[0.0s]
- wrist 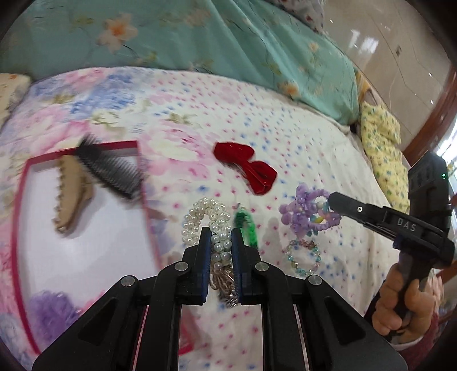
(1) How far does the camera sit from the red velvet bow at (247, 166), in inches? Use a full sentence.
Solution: The estimated depth of the red velvet bow at (247, 166) from the camera is 12.3 inches.
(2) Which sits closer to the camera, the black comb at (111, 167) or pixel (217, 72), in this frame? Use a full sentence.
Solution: Between the black comb at (111, 167) and pixel (217, 72), the one that comes first in depth is the black comb at (111, 167).
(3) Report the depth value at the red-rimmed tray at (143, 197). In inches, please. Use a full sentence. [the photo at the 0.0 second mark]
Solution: The red-rimmed tray at (143, 197) has a depth from the camera of 8.1 inches.
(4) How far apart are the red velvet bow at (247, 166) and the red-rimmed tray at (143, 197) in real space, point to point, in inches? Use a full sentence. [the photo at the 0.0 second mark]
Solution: A straight line from the red velvet bow at (247, 166) to the red-rimmed tray at (143, 197) would be 7.3 inches long.
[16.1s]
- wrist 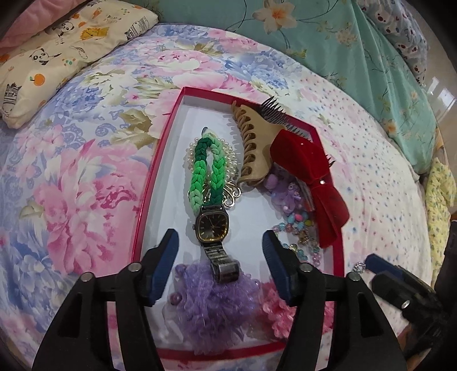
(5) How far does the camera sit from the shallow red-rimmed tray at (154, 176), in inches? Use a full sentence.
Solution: From the lens, the shallow red-rimmed tray at (154, 176) is about 5.8 inches away.
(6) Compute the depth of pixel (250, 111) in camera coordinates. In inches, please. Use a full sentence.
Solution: From where the picture was taken, pixel (250, 111) is about 8.4 inches away.
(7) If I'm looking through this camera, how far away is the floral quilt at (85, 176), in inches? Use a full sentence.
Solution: The floral quilt at (85, 176) lies at roughly 5.6 inches from the camera.
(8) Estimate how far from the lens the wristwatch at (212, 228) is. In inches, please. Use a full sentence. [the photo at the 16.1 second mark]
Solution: The distance between the camera and the wristwatch at (212, 228) comes out to 5.7 inches.
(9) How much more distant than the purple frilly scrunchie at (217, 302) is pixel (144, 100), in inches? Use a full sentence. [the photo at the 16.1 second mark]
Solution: With the purple frilly scrunchie at (217, 302) set to zero depth, pixel (144, 100) sits at 3.8 inches.
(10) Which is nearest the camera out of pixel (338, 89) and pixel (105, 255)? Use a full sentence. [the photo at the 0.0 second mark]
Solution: Looking at pixel (338, 89) and pixel (105, 255), what sits nearer the lens is pixel (105, 255).
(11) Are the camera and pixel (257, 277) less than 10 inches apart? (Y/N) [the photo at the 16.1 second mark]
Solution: Y
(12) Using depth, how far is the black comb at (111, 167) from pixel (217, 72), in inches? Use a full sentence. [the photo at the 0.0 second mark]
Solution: Taking depth into account, the black comb at (111, 167) and pixel (217, 72) are 15.9 inches apart.
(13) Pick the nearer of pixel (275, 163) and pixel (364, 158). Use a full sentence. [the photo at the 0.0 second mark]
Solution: Between pixel (275, 163) and pixel (364, 158), the one more in the foreground is pixel (275, 163).
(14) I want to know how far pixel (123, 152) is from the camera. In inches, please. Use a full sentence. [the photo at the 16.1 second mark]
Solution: Pixel (123, 152) is at a depth of 6.5 inches.
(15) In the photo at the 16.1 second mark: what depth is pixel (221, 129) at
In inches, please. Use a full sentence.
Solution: The picture puts pixel (221, 129) at a depth of 8.5 inches.
